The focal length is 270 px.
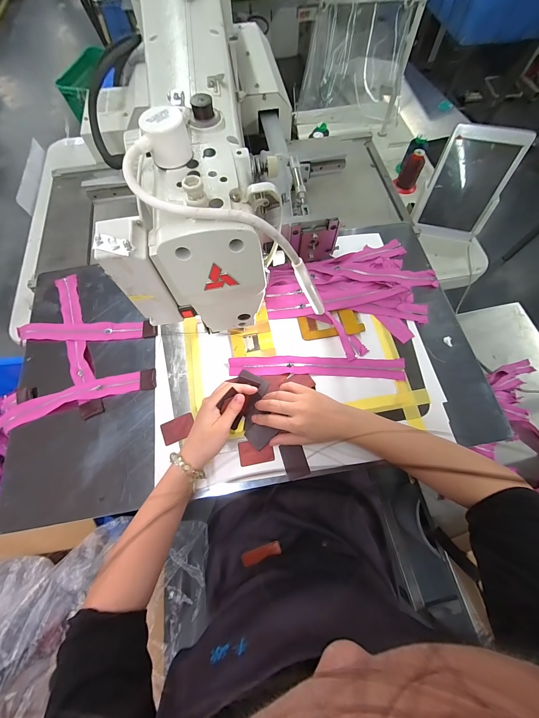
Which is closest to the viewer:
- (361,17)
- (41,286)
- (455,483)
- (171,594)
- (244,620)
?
(244,620)

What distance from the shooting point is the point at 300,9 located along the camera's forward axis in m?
1.52

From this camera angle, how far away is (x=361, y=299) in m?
0.50

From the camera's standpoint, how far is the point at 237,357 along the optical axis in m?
0.46

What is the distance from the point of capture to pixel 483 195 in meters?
0.62

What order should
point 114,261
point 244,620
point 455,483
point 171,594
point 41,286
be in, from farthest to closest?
point 41,286, point 171,594, point 455,483, point 244,620, point 114,261

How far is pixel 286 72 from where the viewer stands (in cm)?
163.6

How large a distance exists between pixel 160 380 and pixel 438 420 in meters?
0.46

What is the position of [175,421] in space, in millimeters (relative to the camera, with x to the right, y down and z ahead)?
(-151, 100, 435)

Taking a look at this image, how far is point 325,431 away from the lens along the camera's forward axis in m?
0.38

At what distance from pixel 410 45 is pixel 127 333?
1.05m

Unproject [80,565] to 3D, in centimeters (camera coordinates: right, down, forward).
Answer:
(-33.5, 36.6, 48.1)

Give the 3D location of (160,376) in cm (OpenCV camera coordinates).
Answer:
(-18.5, 2.9, 46.2)

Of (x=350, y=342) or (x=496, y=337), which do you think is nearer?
(x=350, y=342)

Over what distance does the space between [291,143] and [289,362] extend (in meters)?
0.62

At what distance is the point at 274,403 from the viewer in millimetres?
395

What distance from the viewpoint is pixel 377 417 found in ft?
1.28

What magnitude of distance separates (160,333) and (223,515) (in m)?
0.37

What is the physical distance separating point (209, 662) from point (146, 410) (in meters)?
0.31

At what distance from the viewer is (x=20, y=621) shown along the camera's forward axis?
430 millimetres

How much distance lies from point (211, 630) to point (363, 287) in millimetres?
538

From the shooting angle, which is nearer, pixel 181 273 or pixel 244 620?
pixel 181 273
